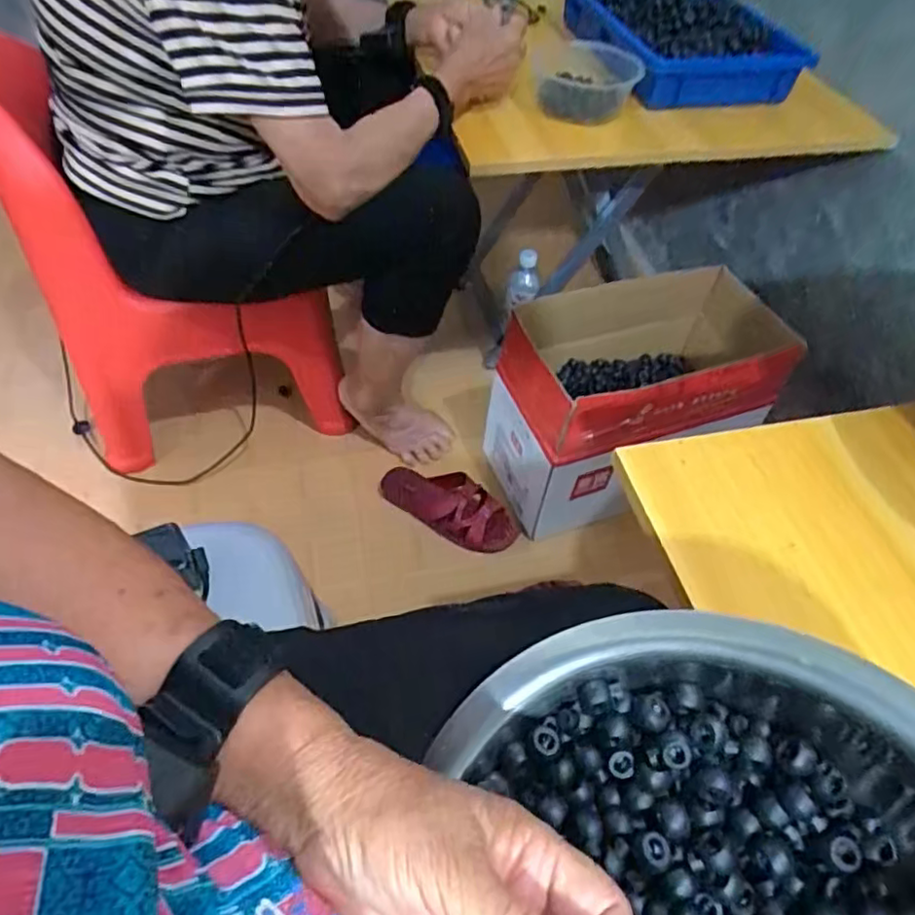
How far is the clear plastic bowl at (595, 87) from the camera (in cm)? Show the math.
Edges: (532, 73), (645, 73)
True span ~ 16.1 cm
Apparent span = 645 - 532 = 113 px
Focal length ~ 630 px
Depth = focal length * true span / apparent span = 630 * 16.1 / 113 = 89.8 cm
